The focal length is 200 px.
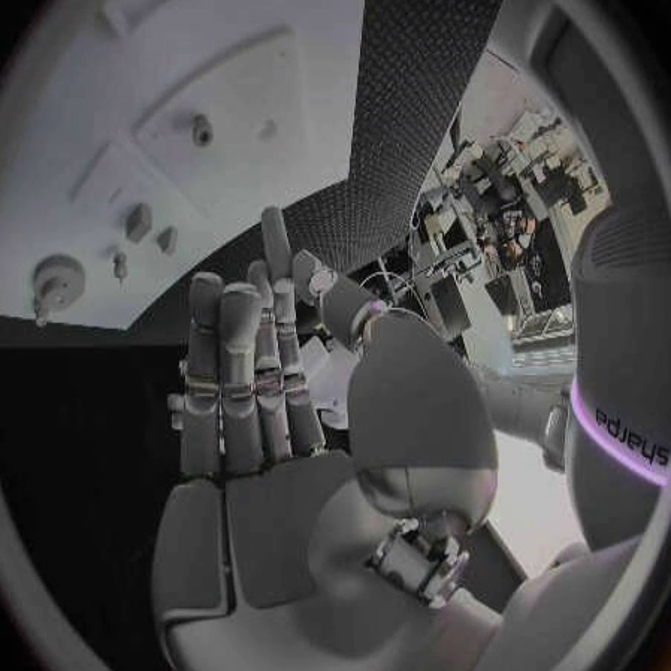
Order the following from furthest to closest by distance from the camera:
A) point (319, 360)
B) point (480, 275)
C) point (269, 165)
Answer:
point (480, 275), point (319, 360), point (269, 165)

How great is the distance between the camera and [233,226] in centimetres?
20.8

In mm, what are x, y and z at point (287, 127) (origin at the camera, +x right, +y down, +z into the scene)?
(-41, -147, 138)

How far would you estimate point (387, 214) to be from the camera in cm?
39.2

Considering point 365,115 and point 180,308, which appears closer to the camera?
point 365,115

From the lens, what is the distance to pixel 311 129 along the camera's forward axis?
15.0 centimetres

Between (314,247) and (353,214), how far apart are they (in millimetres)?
95

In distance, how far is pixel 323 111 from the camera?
0.14 meters

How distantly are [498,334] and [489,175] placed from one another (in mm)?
2107

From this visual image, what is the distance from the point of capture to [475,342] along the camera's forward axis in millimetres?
3042

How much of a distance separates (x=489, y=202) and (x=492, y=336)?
187.5 cm

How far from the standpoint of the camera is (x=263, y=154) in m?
0.15

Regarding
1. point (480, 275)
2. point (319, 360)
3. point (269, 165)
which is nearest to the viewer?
point (269, 165)

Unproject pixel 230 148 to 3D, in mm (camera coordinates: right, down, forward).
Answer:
(-85, -124, 124)

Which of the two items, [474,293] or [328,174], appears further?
[474,293]

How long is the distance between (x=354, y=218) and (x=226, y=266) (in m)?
0.24

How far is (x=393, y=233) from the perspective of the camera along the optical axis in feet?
1.65

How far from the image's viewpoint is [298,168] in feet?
0.61

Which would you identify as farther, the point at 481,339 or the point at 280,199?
the point at 481,339

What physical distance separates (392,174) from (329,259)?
0.24m

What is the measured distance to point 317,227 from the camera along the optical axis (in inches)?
13.02

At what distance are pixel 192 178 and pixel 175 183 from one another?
0.048 feet

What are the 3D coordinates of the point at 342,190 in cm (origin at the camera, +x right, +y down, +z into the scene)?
(1.2, -17.2, 26.9)
